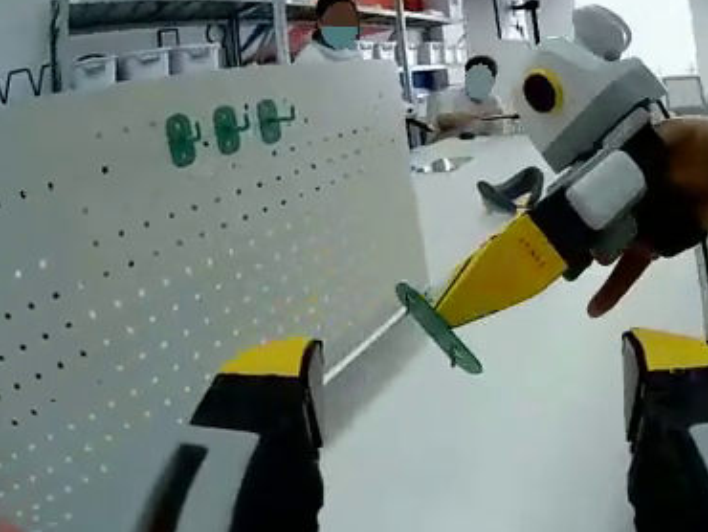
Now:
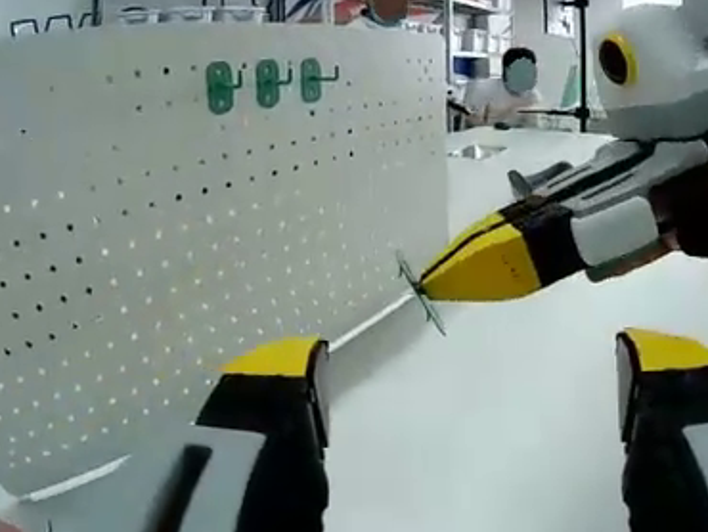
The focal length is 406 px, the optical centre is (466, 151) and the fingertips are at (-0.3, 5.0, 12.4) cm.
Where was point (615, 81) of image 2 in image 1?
[541, 110]
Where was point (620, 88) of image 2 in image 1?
[548, 116]
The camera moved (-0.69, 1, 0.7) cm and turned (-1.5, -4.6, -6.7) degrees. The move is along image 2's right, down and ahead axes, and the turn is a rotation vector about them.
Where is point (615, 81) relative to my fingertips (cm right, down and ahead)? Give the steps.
Match in image 1: (541, 110)
Lens distortion: too large to triangulate
Depth by eye ≈ 18.5 cm
Right of the camera ≈ 7.2 cm
Down from the camera ≈ -3.4 cm
From the fingertips = (right, down, depth) - fingertips = (7.2, -3.4, 18.5) - (-0.3, 5.0, 12.4) = (7.5, -8.4, 6.1) cm
Between the fingers? no
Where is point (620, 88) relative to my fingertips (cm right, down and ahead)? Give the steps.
Match in image 1: (548, 116)
Lens distortion: too large to triangulate
Depth by eye ≈ 18.3 cm
Right of the camera ≈ 7.4 cm
Down from the camera ≈ -3.0 cm
From the fingertips = (right, down, depth) - fingertips = (7.4, -3.0, 18.3) - (-0.3, 5.0, 12.4) = (7.7, -8.0, 5.9) cm
Between the fingers? no
